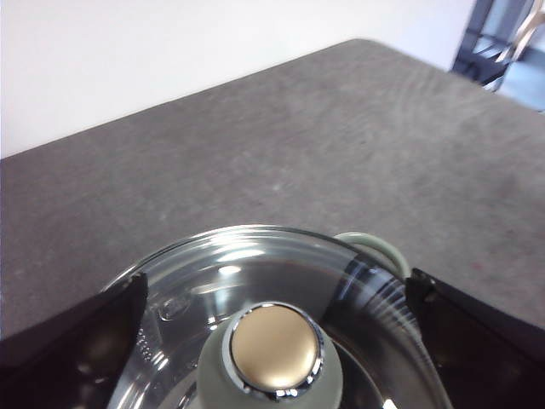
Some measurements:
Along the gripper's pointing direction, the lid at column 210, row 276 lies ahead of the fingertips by 5.1 in.
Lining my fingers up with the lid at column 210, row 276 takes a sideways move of 2.0 in left.
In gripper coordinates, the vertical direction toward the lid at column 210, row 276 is down.
